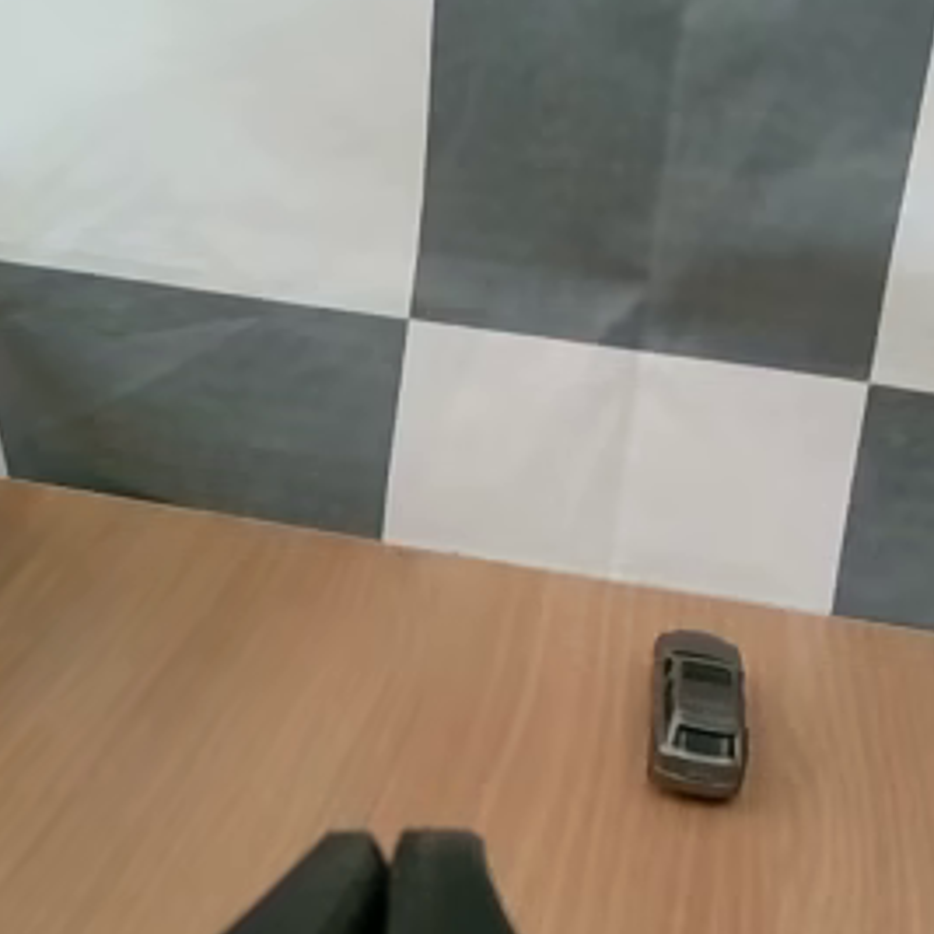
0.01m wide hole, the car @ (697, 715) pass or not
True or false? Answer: false
